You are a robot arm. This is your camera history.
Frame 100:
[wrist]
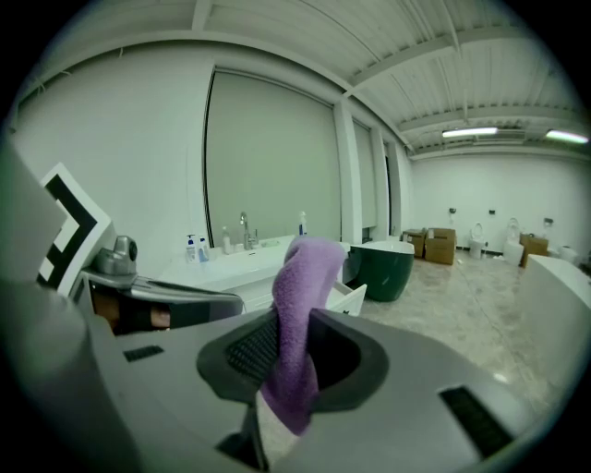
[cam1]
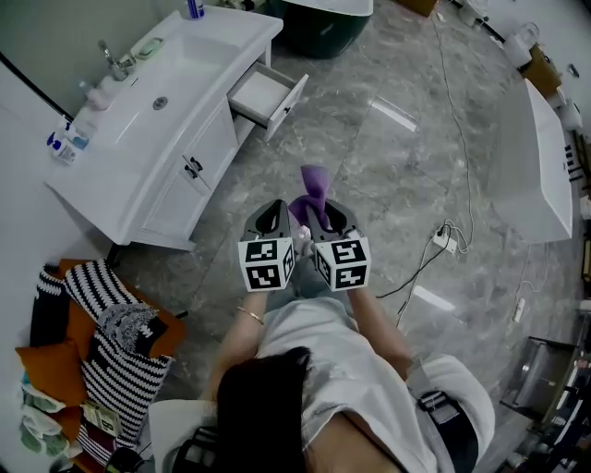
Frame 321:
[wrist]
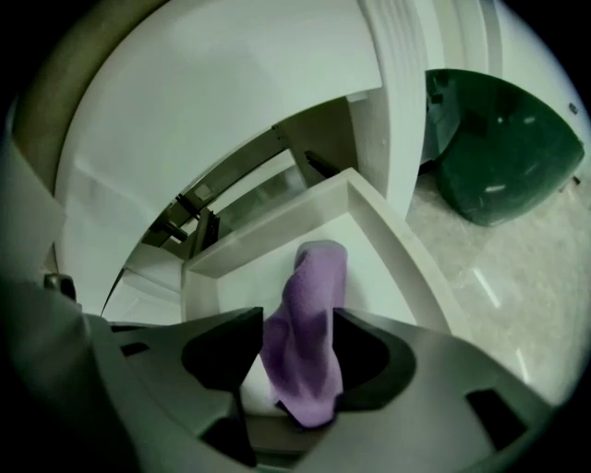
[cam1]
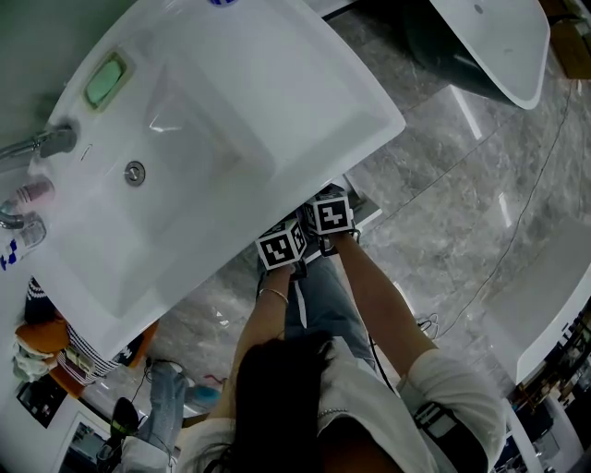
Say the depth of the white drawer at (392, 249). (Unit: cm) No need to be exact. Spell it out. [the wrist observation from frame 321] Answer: eleven centimetres
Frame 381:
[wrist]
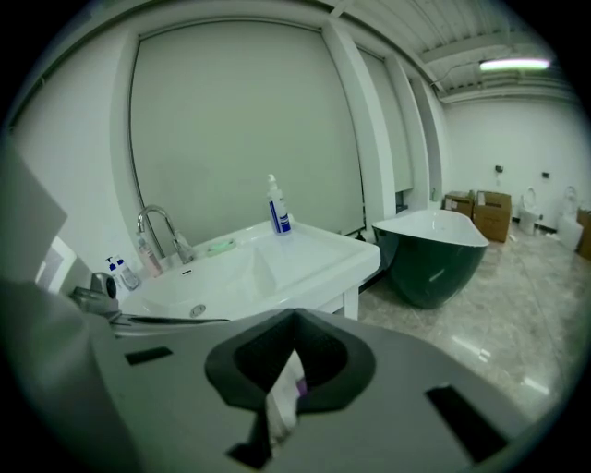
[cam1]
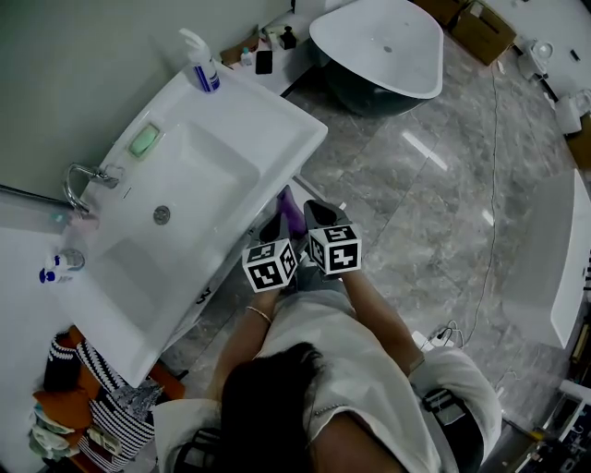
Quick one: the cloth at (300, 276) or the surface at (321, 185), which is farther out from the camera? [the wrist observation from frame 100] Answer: the surface at (321, 185)
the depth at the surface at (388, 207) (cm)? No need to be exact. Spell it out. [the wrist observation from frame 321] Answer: ten centimetres
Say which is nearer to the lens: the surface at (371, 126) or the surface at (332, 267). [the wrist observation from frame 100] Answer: the surface at (332, 267)
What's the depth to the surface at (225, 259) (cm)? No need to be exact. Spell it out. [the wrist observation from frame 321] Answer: seventeen centimetres
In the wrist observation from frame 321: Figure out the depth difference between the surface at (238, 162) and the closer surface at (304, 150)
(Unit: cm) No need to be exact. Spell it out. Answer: sixteen centimetres
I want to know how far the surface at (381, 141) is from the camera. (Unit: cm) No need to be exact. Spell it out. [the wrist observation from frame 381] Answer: eighty-seven centimetres
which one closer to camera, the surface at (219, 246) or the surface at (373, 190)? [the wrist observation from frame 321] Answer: the surface at (373, 190)
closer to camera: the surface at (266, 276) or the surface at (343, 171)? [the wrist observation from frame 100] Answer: the surface at (266, 276)
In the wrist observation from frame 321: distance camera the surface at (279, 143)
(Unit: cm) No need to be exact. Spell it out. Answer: forty-five centimetres
